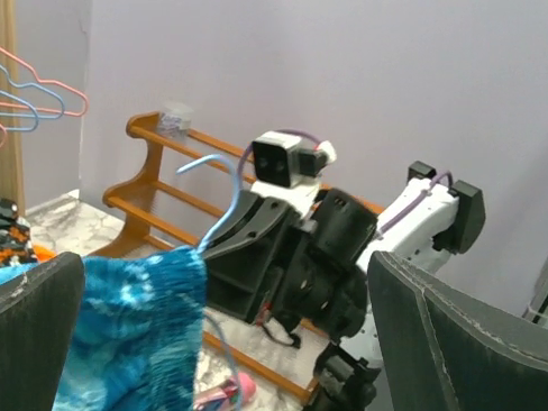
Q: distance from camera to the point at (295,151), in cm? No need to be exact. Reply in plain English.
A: The camera is separated from the point at (295,151) by 41 centimeters.
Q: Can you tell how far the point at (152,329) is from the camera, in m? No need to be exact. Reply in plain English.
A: The point at (152,329) has a depth from the camera of 0.31 meters.
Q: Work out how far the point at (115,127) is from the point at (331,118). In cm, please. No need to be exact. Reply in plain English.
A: Between the point at (115,127) and the point at (331,118), the distance is 53 centimeters.
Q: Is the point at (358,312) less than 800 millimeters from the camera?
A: Yes.
